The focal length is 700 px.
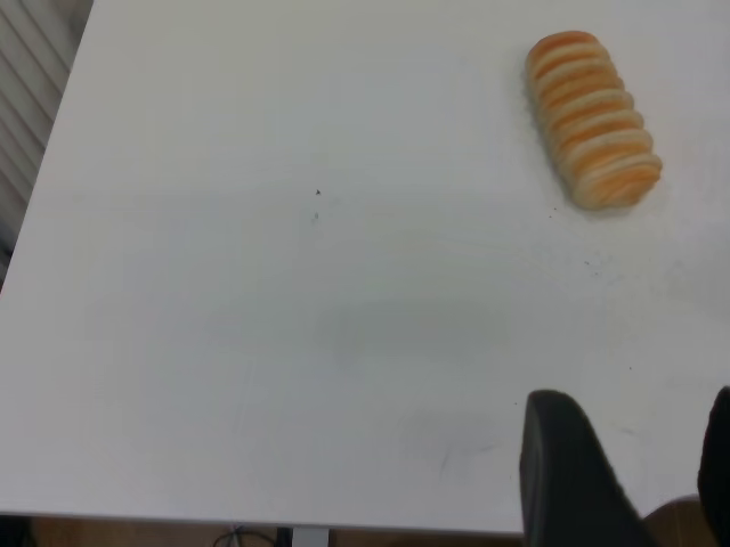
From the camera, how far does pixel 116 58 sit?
1.876ft

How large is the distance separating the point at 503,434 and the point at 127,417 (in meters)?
0.23

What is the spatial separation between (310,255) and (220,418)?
4.91 inches

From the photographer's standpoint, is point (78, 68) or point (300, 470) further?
point (78, 68)

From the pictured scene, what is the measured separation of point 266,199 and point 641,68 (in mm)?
303

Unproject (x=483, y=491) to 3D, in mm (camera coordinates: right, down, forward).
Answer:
(64, 122, 408)

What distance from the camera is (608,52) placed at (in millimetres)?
506

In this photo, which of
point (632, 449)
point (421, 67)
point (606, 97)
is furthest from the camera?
point (421, 67)

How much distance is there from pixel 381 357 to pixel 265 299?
0.09 m

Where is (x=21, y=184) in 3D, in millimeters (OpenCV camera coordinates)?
(-389, -109, 781)

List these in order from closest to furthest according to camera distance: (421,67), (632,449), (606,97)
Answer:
1. (632,449)
2. (606,97)
3. (421,67)

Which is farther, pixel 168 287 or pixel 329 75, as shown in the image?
pixel 329 75

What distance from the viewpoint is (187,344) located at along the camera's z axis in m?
0.46

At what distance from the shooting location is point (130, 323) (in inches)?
18.40

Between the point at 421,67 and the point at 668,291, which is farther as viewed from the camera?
the point at 421,67

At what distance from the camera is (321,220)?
1.622ft

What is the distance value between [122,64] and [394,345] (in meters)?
0.33

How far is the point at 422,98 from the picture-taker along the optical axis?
53.8 centimetres

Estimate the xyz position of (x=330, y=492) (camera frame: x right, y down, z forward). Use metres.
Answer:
(-0.025, 0.124, 0.412)

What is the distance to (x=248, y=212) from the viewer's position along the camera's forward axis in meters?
0.50

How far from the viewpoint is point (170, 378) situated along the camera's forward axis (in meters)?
0.45

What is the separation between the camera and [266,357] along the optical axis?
17.77 inches

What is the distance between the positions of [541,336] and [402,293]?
0.309 ft
